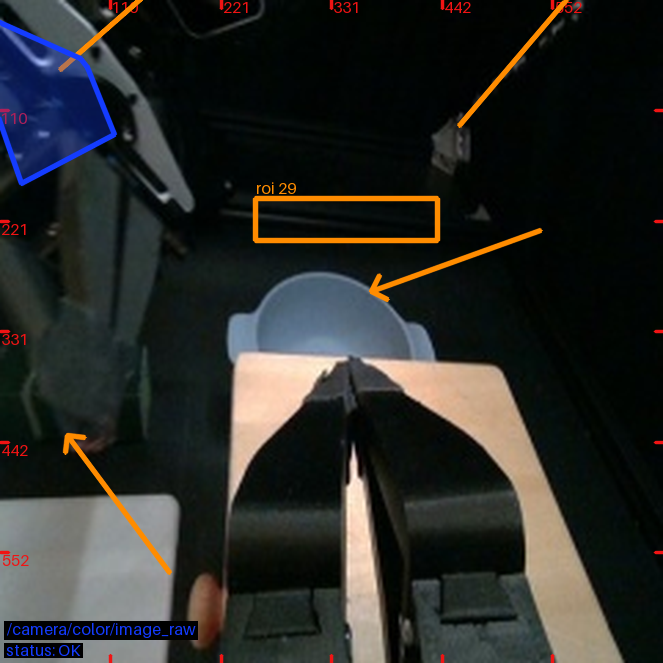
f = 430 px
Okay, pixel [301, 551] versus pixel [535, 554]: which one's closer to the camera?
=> pixel [301, 551]
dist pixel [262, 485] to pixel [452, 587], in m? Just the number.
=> 0.035
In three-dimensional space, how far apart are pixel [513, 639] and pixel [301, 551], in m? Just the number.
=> 0.035
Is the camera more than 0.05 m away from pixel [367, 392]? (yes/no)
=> yes
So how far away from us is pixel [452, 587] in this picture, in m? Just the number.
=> 0.072
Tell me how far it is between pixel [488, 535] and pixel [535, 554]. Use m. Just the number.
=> 0.157
